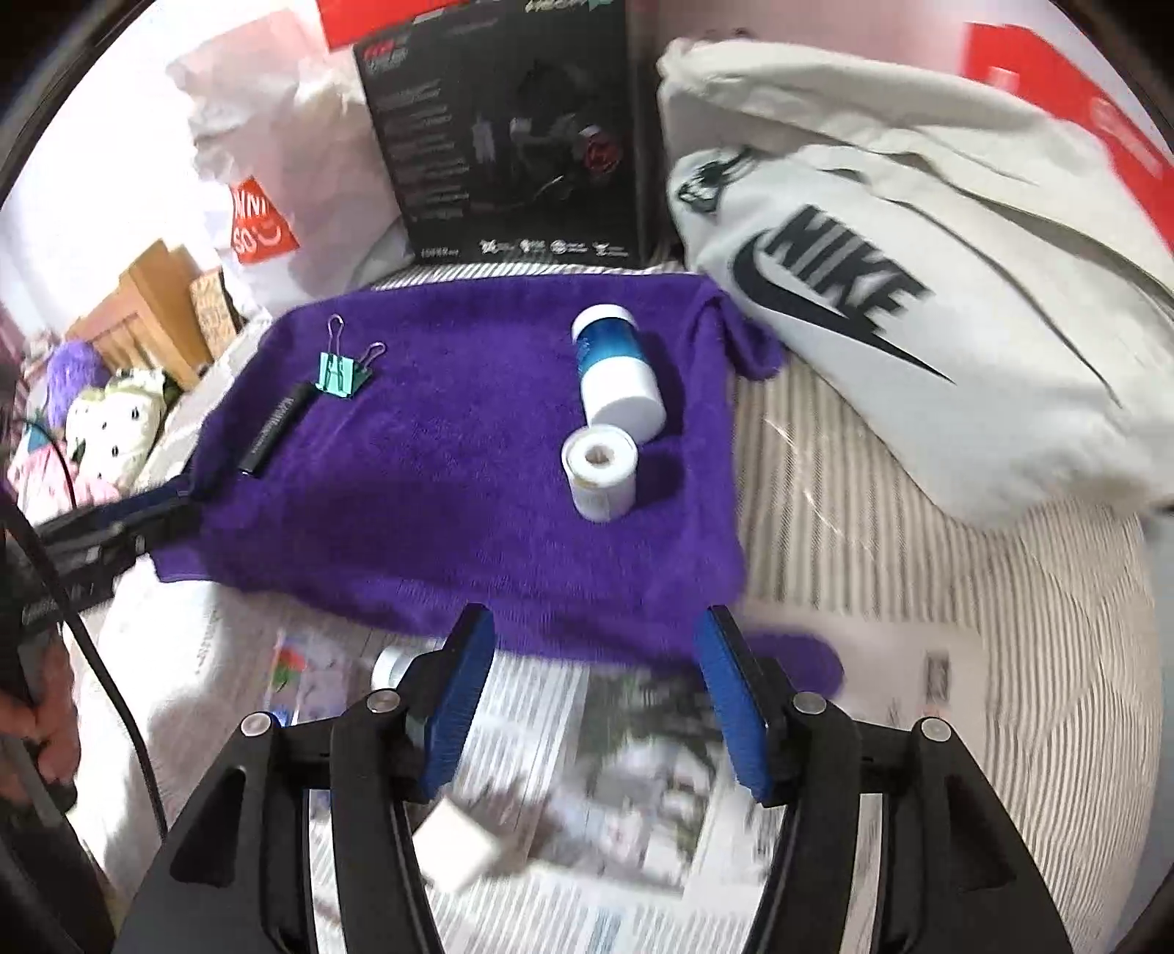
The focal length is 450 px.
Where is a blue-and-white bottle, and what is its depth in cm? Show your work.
Location: (617, 371)
Edges: (580, 384), (649, 365)
Size in the image = sqrt((649 - 580)^2 + (384 - 365)^2) = 72 px
Physical size: about 3.3 cm
Distance = focal length * physical size / size in the image = 450 * 3.3 / 72 = 20.6 cm
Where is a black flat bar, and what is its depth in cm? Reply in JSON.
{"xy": [274, 430], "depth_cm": 24.0}
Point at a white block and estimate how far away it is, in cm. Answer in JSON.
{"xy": [459, 852], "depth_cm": 11.2}
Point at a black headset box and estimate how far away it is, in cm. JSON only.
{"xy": [507, 133], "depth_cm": 23.4}
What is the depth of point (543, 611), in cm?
14.3
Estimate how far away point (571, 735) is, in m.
0.153
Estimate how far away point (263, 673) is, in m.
0.170
